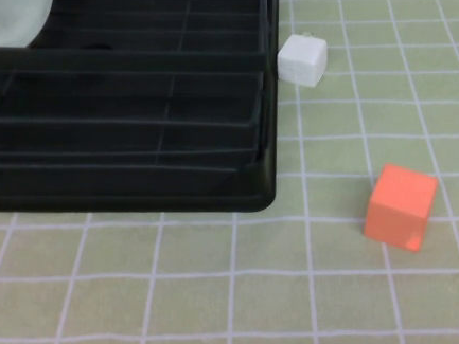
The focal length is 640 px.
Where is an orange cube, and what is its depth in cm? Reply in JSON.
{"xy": [402, 206], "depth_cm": 42.0}
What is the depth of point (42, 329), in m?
0.38
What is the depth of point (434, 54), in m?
0.61
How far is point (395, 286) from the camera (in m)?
0.42
